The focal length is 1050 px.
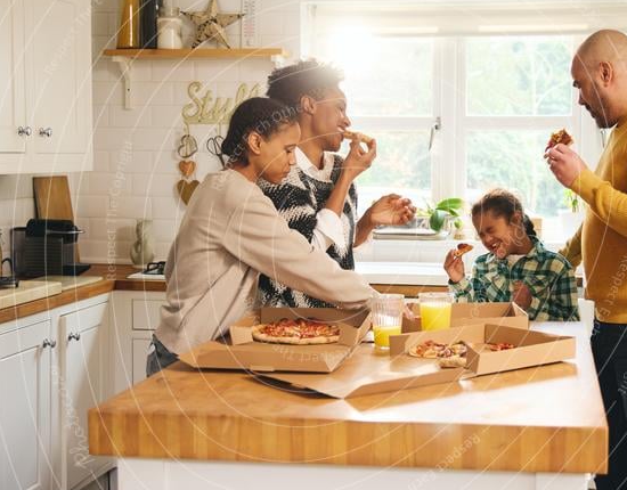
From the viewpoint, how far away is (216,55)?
458 centimetres

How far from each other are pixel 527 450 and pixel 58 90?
2.95 meters

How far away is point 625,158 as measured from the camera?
2736mm

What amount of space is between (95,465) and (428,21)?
94.2 inches

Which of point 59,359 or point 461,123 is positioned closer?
point 59,359

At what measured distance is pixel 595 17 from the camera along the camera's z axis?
4.55 meters

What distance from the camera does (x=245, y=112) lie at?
2.57m

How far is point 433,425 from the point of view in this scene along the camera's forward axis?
5.70 ft

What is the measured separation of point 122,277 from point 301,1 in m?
1.43

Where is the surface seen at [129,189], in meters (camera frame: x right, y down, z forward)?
(-0.83, -0.25, 4.77)

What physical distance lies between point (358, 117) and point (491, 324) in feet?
8.85

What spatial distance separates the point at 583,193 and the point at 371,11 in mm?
2383

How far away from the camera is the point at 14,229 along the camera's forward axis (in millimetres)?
4358

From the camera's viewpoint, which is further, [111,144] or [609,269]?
[111,144]

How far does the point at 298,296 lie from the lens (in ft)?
9.29

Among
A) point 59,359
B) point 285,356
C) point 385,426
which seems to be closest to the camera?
point 385,426

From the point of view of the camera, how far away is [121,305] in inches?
169

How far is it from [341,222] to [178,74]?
2.05 m

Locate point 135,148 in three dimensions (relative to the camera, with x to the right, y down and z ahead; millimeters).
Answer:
(-803, -434, 4757)

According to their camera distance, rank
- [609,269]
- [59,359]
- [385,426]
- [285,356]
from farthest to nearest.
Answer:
[59,359] > [609,269] > [285,356] > [385,426]

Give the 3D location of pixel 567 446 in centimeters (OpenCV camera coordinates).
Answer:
(41, 33, 169)

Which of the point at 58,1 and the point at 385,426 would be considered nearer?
the point at 385,426

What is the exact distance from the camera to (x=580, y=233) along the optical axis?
3194 millimetres
